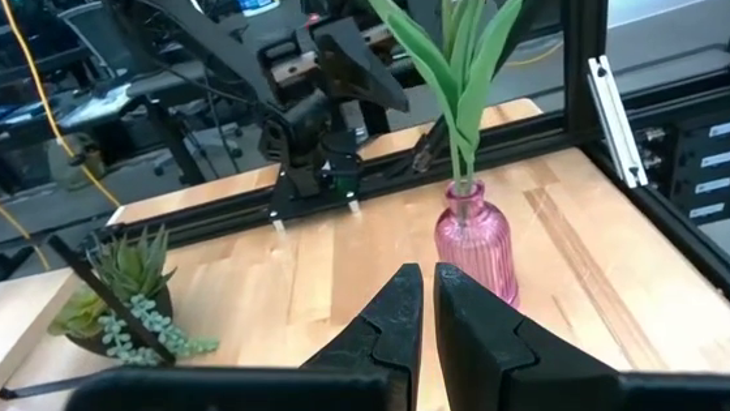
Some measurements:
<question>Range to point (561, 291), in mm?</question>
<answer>~374 mm</answer>
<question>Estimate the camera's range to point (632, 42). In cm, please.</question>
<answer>~267.9 cm</answer>
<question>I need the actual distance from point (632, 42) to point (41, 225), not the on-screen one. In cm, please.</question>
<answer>~410.1 cm</answer>
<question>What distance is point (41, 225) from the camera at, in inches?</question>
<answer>~112.9 in</answer>
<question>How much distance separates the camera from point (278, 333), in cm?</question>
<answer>~42.9 cm</answer>
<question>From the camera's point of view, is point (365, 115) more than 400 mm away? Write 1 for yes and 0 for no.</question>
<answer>1</answer>
